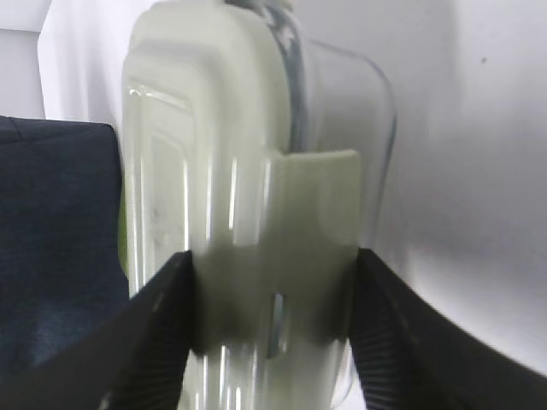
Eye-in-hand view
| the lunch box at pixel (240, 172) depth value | 9.6 cm |
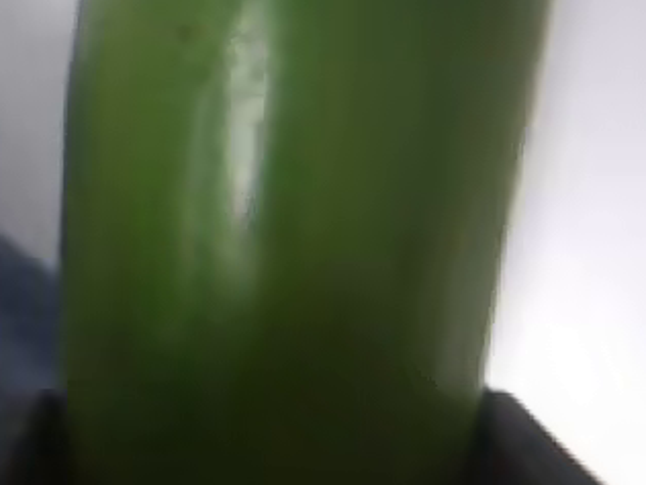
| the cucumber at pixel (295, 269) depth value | 9.4 cm |
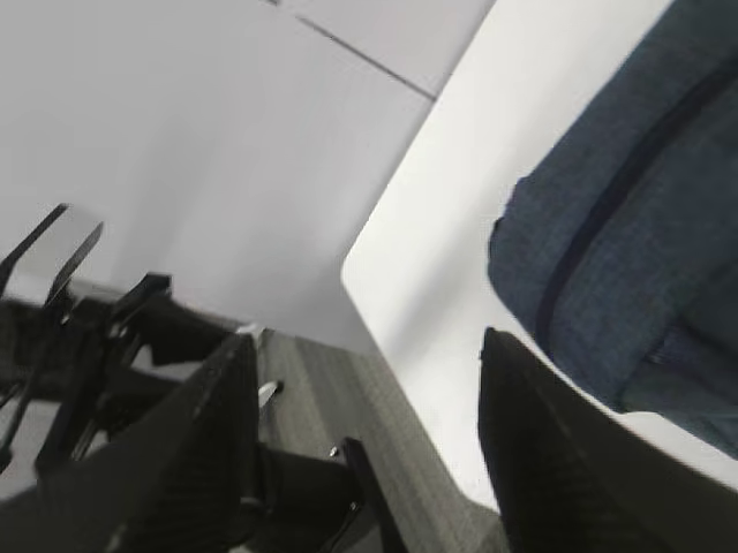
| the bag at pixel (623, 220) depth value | 24.6 cm |
